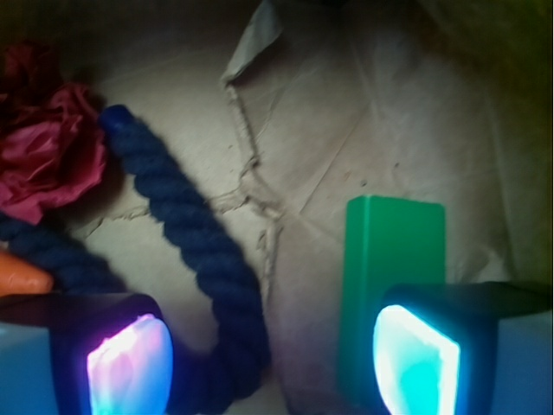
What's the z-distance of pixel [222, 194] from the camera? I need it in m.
0.109 m.

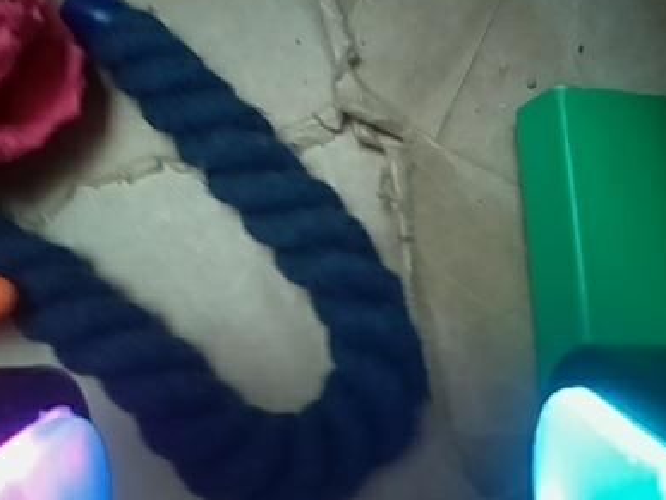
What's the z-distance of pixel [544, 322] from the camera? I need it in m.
0.111 m.

